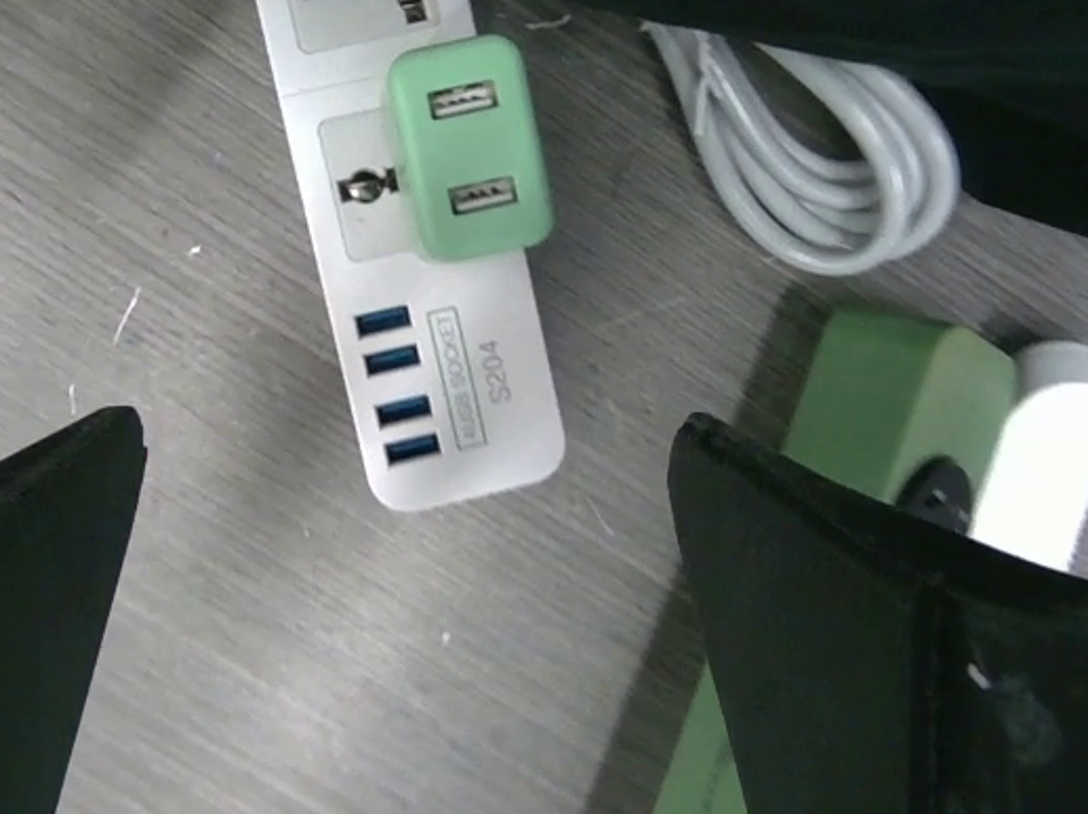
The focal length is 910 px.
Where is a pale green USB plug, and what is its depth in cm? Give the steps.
Pixel: (474, 184)
Edge pixels: (444, 46), (488, 256)
Size in the image = sqrt((488 - 444)^2 + (256 - 46)^2) = 215 px
Physical size ≈ 4.0 cm
Distance from the camera = focal length * physical size / size in the image = 910 * 4.0 / 215 = 16.9 cm
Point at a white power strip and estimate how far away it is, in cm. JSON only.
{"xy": [436, 320], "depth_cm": 21.5}
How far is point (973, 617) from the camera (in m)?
0.07
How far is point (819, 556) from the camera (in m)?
0.09
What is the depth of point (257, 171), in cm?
24.0
